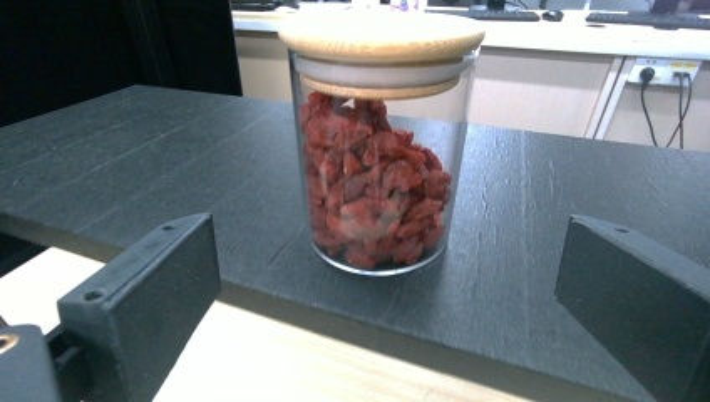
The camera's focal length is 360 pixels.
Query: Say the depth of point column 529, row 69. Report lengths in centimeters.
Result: 146.0 cm
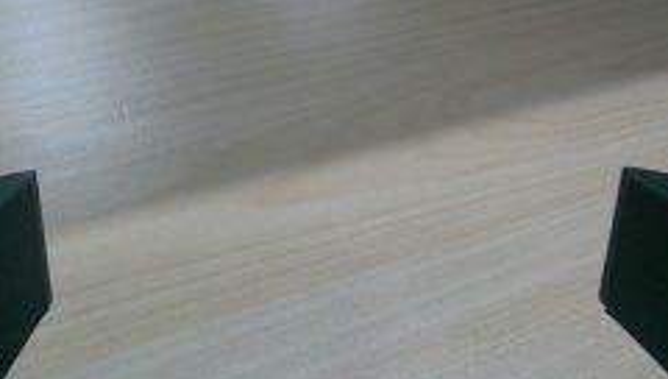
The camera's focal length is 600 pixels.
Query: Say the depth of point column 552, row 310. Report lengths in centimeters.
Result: 20.6 cm
